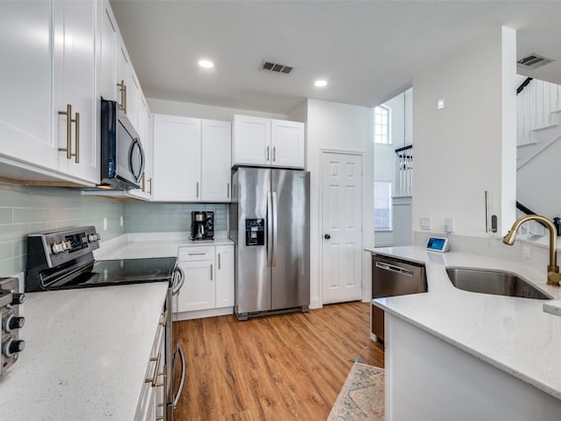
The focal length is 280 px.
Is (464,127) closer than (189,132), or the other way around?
(464,127)

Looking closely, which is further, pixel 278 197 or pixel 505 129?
pixel 278 197

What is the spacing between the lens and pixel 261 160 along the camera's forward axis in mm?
3409

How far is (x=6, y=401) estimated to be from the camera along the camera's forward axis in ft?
1.97

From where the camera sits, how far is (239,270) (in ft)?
10.3

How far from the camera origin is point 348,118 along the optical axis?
147 inches

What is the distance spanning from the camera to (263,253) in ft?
10.4

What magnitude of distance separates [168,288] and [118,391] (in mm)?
915

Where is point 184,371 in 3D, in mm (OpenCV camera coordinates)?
(-681, 1138, 1962)

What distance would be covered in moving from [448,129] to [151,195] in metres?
3.12

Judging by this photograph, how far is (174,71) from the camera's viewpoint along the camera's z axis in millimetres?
2875

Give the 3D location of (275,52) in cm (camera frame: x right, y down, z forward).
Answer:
(-5, -145, 254)

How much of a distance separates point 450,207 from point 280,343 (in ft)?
6.60

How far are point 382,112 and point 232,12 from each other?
21.3 ft

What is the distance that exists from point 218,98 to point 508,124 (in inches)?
120

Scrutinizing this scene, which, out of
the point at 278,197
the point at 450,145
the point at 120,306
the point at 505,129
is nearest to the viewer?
the point at 120,306

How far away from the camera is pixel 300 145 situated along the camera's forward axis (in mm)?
3545

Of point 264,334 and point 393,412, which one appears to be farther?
point 264,334

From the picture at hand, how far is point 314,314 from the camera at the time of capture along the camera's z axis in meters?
3.30

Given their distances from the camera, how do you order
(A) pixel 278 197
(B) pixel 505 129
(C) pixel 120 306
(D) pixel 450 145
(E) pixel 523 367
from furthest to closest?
(A) pixel 278 197 → (D) pixel 450 145 → (B) pixel 505 129 → (C) pixel 120 306 → (E) pixel 523 367

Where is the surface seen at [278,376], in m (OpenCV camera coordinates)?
(-0.02, 1.26, 2.09)

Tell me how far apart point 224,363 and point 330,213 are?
2.15 meters

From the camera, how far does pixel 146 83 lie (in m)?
3.15
